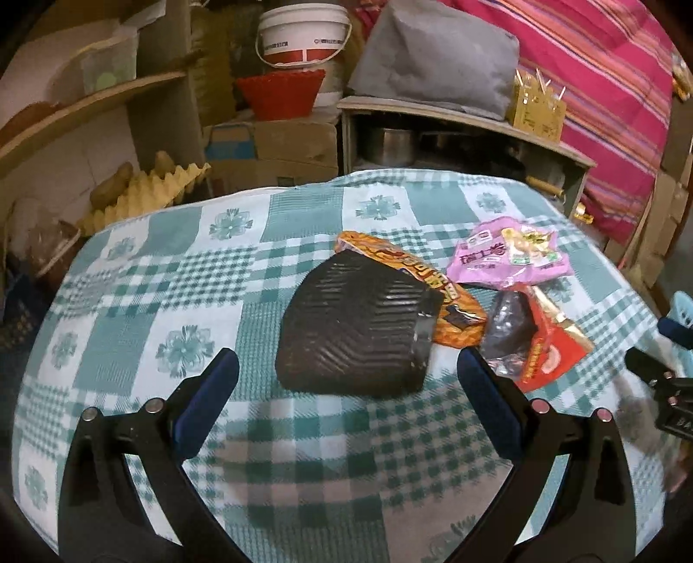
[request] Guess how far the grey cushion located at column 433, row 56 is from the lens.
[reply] about 0.511 m
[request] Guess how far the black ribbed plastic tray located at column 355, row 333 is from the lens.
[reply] about 0.123 m
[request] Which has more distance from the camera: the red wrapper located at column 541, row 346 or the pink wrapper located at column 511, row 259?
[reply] the pink wrapper
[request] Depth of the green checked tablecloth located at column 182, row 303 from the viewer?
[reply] about 0.187 m
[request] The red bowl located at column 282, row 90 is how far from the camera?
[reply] about 0.515 m
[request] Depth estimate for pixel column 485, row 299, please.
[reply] about 0.190 m
